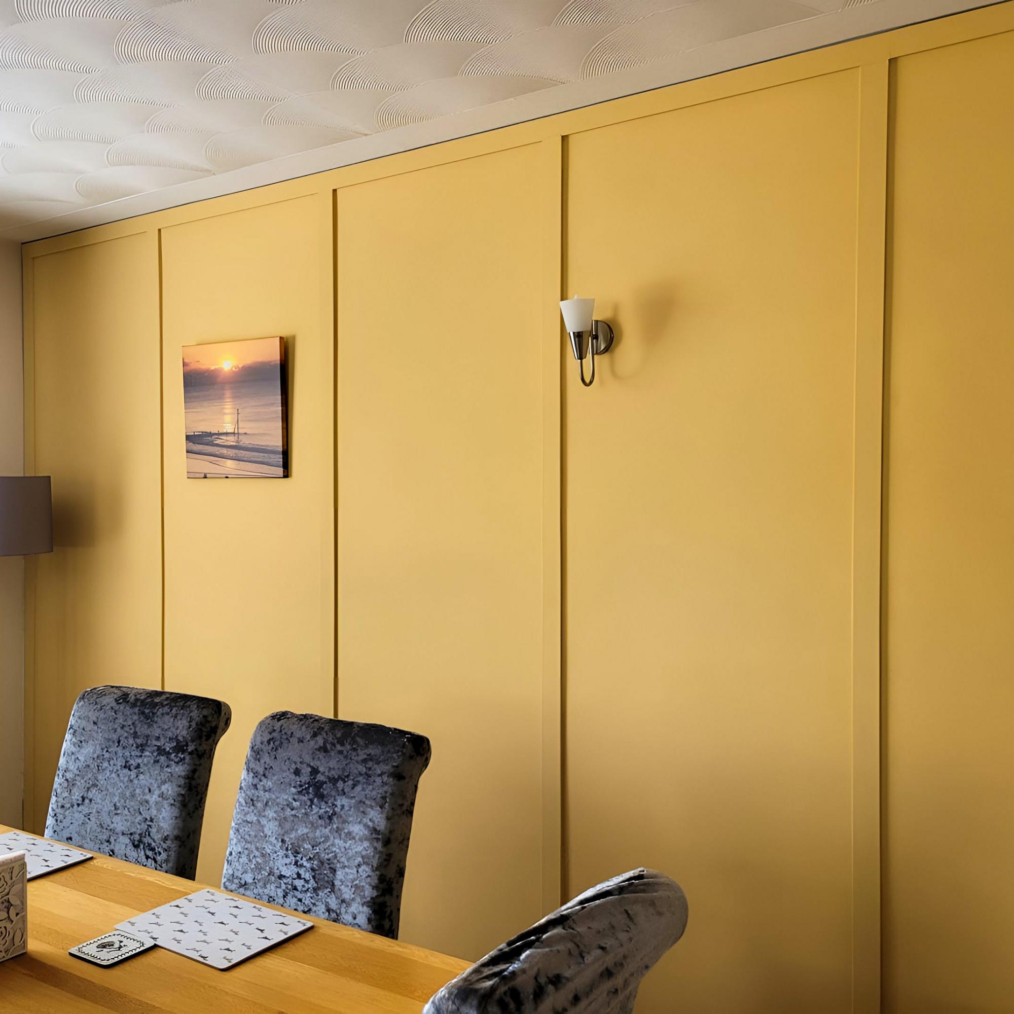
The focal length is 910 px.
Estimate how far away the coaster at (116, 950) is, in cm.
149.6
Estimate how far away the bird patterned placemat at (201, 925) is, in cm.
157.9
